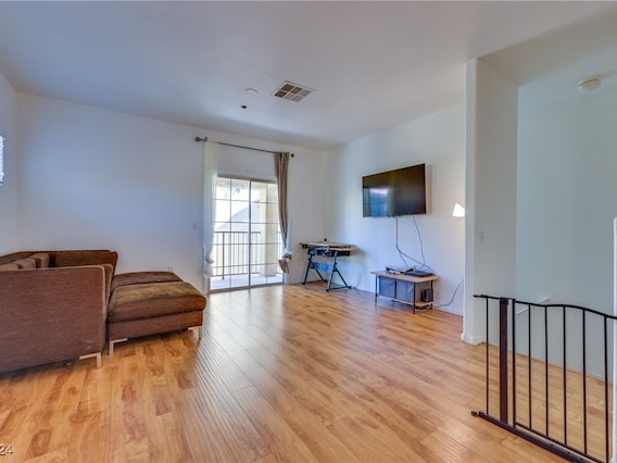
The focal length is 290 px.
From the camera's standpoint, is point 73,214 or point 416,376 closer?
point 416,376

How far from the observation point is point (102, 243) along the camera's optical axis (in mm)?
3919

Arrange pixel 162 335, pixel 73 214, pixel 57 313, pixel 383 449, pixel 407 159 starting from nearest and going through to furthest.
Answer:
pixel 383 449 → pixel 57 313 → pixel 162 335 → pixel 73 214 → pixel 407 159

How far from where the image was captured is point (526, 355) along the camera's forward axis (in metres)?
2.80

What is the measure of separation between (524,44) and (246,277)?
4860 millimetres

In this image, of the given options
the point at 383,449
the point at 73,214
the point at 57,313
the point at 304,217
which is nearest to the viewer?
the point at 383,449

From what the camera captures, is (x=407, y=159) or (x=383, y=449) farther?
(x=407, y=159)

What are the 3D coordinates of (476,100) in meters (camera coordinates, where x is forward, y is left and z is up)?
(2.80, -1.58, 1.24)

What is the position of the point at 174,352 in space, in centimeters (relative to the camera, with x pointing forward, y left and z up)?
(253, 120, -108)

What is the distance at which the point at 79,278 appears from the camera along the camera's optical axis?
2098 millimetres

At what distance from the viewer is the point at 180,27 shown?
2285 mm

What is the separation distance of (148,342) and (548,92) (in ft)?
16.8

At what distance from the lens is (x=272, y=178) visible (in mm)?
5494

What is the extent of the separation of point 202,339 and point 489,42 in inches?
148

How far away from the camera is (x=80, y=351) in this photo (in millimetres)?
2155

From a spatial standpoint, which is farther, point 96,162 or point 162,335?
point 96,162

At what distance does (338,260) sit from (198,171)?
306 centimetres

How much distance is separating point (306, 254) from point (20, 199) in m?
4.41

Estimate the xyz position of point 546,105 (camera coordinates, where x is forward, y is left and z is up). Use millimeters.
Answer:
(3789, -3022, 1596)

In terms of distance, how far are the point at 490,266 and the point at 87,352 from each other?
11.9ft

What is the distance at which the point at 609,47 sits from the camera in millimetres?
2599

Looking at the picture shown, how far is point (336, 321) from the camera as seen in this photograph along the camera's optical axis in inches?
136

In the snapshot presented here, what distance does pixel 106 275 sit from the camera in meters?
2.69
